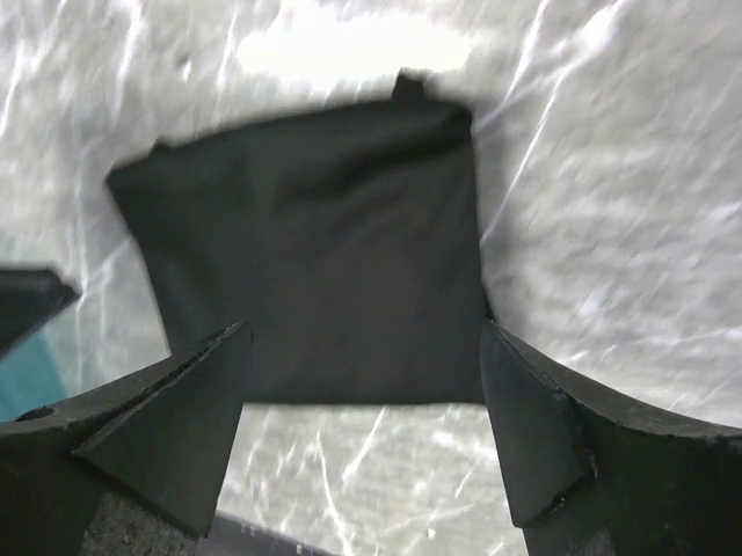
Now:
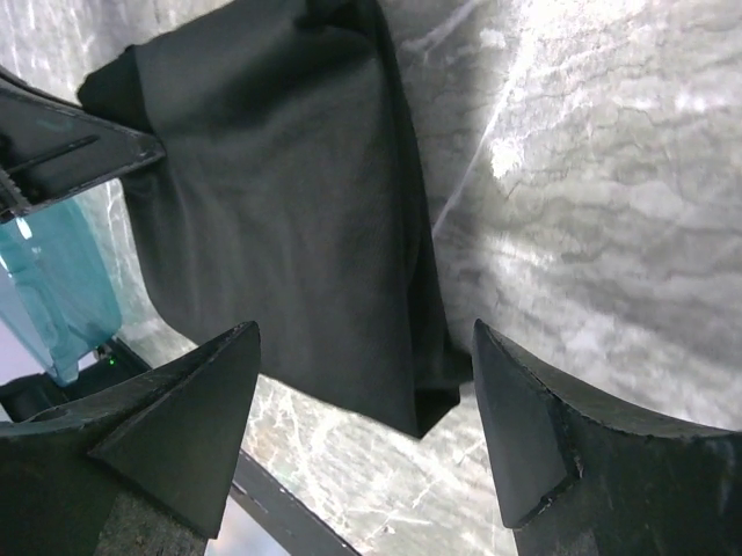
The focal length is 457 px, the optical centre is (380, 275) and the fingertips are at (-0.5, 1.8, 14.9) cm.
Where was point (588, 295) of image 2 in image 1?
[588, 276]
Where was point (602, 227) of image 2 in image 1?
[591, 233]
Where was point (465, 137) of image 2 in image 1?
[497, 189]
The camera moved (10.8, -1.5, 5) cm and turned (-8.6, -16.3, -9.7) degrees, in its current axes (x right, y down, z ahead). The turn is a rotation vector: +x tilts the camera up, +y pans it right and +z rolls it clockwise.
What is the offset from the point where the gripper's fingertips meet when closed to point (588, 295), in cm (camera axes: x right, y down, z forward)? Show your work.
In image 1: (588, 276)
Lens distortion: small
With the camera's turn undone = (588, 276) rotated by (8.6, 16.3, 9.7) degrees = (778, 255)
Parallax in x = 778 - 588 = 190 px
Pixels from centre = 778 - 380 = 398 px
Depth = (focal length × move right - pixels from centre × move ahead) / parallax = (457 × 10.8 - 398 × 5) / 190 = (4935.6 - 1990) / 190 = 2945.6 / 190 = 15.5 cm
Right of the camera = (x - centre x) × depth / focal length = (588 - 380) × 15.5 / 457 = 7.1 cm
Down from the camera = (y - centre y) × depth / focal length = (295 - 275) × 15.5 / 457 = 0.7 cm
Offset = (right, down, depth) - fingertips = (7.1, 0.7, 15.5) - (-0.5, 1.8, 14.9) = (7.6, -1.1, 0.6) cm
Would closing now pinch that exact spot? no
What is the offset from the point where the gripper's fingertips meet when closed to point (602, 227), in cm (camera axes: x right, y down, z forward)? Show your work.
In image 1: (591, 233)
Lens distortion: small
With the camera's turn undone = (591, 233) rotated by (8.6, 16.3, 9.7) degrees = (798, 204)
Parallax in x = 798 - 602 = 196 px
Pixels from centre = 798 - 380 = 418 px
Depth = (focal length × move right - pixels from centre × move ahead) / parallax = (457 × 10.8 - 418 × 5) / 196 = (4935.6 - 2090) / 196 = 2845.6 / 196 = 14.5 cm
Right of the camera = (x - centre x) × depth / focal length = (602 - 380) × 14.5 / 457 = 7.0 cm
Down from the camera = (y - centre y) × depth / focal length = (227 - 275) × 14.5 / 457 = -1.5 cm
Offset = (right, down, depth) - fingertips = (7.0, -1.5, 14.5) - (-0.5, 1.8, 14.9) = (7.5, -3.3, -0.4) cm
Would closing now pinch that exact spot? no
